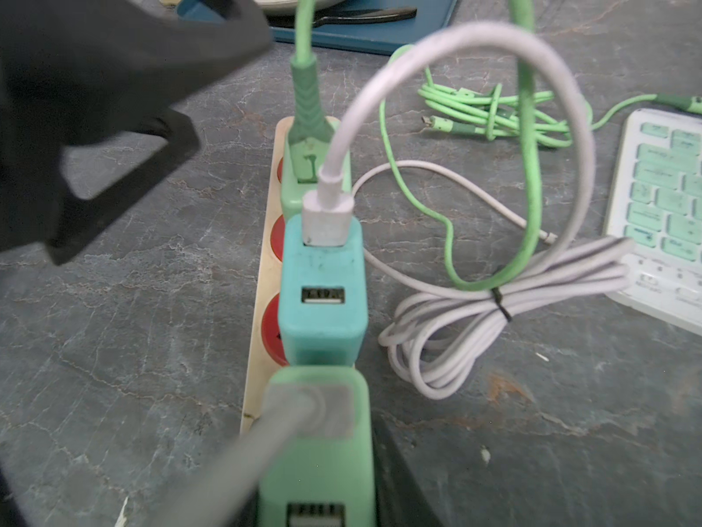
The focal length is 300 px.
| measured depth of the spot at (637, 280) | 16.9 centimeters |
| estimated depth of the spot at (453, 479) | 13.1 centimeters |
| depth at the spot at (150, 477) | 12.6 centimeters |
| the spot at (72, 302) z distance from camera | 16.6 centimeters |
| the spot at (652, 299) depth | 16.4 centimeters |
